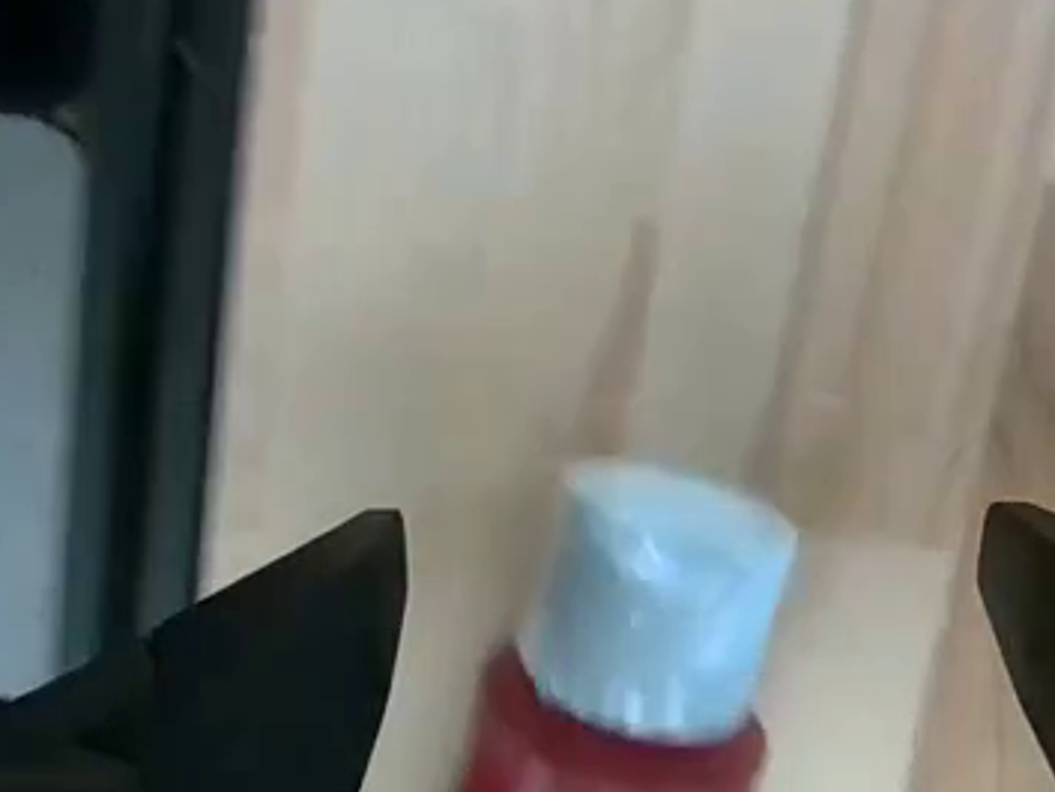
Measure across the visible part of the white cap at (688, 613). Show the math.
True span ≈ 2.5 cm
Edges: (550, 576), (769, 636)
Apparent span = √((769 - 550)² + (636 - 576)²) = 227 px
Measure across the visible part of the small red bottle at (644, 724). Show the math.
True span ≈ 3.2 cm
Edges: (482, 688), (762, 751)
Apparent span = √((762 - 482)² + (751 - 688)²) = 287 px
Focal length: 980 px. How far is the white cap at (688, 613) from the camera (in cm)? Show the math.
Depth = focal length · true span / apparent span = 980 · 2.5 / 227 = 10.8 cm
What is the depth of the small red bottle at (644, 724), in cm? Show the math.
Depth = focal length · true span / apparent span = 980 · 3.2 / 287 = 10.9 cm
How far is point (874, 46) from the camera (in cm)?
11.3
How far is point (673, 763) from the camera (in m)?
0.101
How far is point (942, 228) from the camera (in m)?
0.115
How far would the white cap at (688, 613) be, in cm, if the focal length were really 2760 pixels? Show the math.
Depth = focal length · true span / apparent span = 2760 · 2.5 / 227 = 30.4 cm
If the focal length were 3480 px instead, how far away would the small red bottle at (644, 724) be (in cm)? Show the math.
Depth = focal length · true span / apparent span = 3480 · 3.2 / 287 = 38.8 cm
